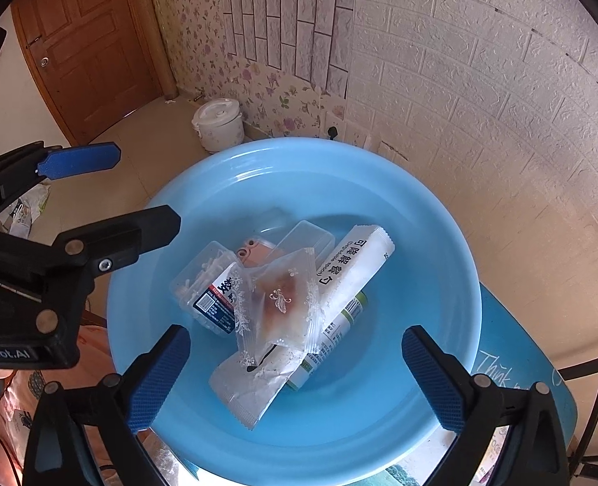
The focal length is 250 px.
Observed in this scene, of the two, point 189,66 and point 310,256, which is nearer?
point 310,256

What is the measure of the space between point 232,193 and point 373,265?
0.14 m

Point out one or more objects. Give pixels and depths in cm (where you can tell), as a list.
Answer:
- table [525, 350]
- dark label [215, 310]: 17.3 cm

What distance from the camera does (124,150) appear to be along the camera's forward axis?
1.35 m

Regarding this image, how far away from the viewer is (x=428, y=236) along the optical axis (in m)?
0.19

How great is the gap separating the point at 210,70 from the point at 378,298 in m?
1.51

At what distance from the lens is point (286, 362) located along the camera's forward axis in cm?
14.1

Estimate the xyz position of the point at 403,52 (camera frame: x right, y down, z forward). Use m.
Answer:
(0.248, -0.455, 0.432)

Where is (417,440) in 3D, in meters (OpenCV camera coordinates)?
(0.067, 0.108, 0.095)

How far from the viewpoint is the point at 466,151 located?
0.48 metres

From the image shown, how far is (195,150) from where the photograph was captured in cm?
126.1

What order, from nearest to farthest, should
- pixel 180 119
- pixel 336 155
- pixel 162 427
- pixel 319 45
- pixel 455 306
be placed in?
pixel 162 427, pixel 455 306, pixel 336 155, pixel 319 45, pixel 180 119

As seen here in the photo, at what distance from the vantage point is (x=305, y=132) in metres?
0.94

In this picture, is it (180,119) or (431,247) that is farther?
(180,119)

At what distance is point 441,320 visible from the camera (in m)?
0.16

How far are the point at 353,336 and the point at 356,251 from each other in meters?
0.08

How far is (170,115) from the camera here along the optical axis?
4.984 feet

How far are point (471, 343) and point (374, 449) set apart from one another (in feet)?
0.29
